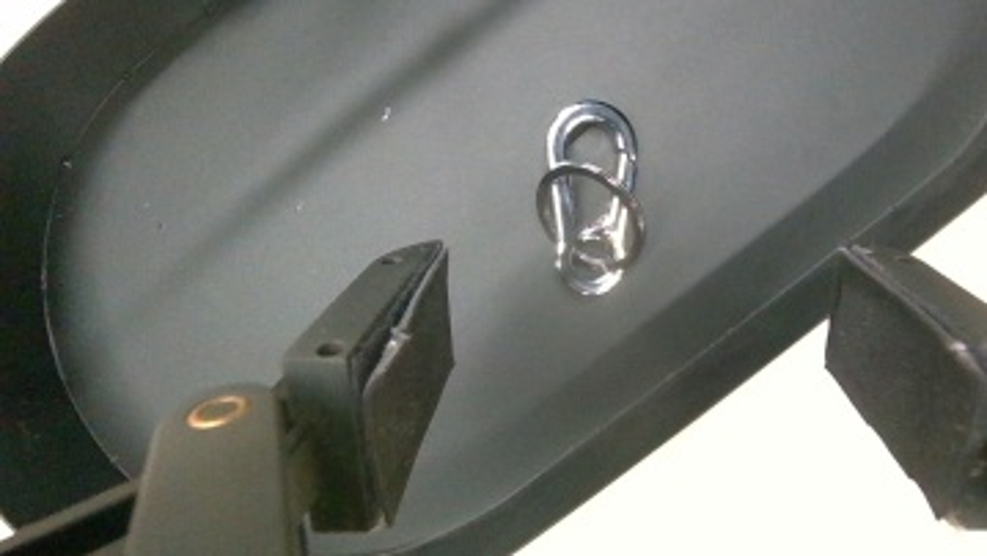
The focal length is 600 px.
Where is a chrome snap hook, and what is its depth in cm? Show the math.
Position in the image: (600, 243)
Opposite edges: (579, 103), (598, 292)
Span in the image = √((598 - 579)² + (292 - 103)²) = 190 px
Actual span ≈ 5.0 cm
Depth = focal length · actual span / span in the image = 600 · 5.0 / 190 = 15.8 cm
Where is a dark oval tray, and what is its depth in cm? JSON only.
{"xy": [842, 59], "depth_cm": 16.0}
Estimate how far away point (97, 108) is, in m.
0.15
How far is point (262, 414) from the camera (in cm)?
6.6
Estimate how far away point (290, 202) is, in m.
0.16
